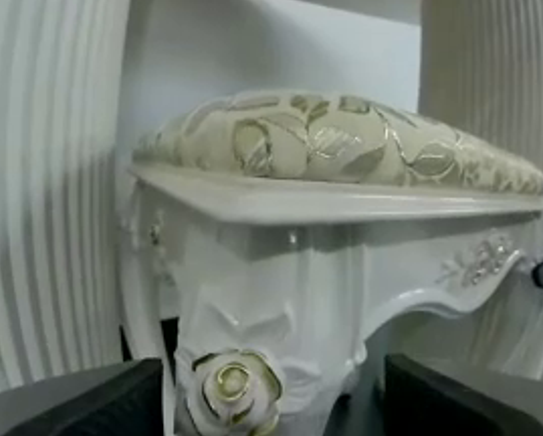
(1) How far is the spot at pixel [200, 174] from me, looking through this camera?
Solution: About 10.8 centimeters from the camera.
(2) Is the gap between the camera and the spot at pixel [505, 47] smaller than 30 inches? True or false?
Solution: True.
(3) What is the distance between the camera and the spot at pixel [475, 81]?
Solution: 34.0 centimeters from the camera.
